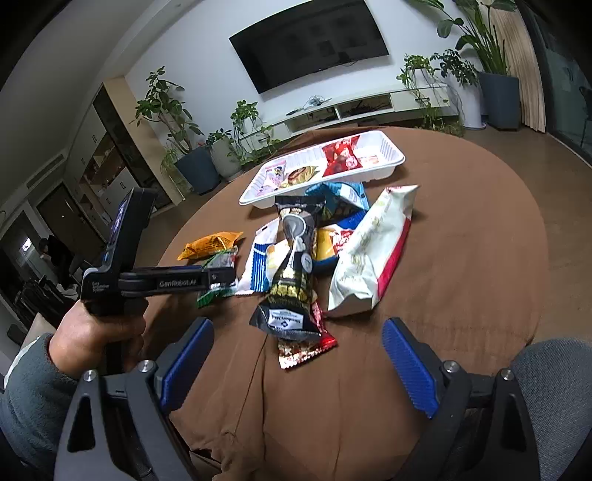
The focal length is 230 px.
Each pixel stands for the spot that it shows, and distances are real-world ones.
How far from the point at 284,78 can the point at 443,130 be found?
163.6 centimetres

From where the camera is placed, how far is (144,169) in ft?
8.754

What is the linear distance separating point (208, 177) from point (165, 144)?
0.976m

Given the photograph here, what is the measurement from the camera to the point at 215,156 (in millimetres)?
2427

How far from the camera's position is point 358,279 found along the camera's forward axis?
17.0 cm

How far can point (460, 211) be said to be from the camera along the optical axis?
205 millimetres

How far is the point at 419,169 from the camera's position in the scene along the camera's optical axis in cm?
30.2

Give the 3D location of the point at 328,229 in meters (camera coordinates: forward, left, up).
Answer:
(0.228, -0.033, 0.028)

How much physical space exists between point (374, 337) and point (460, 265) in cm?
10.1

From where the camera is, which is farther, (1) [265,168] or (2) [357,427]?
(1) [265,168]

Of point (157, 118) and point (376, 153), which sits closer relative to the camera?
point (376, 153)

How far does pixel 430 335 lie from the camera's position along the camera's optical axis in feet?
0.440

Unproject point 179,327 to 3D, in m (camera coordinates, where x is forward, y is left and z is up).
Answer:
(0.242, 0.141, -0.087)

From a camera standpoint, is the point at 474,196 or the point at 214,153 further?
the point at 214,153

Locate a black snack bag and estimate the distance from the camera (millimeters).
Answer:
(292,281), 174 millimeters

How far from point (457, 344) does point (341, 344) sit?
0.287 ft

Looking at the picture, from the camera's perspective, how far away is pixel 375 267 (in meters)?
0.192

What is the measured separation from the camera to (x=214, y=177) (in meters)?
2.660
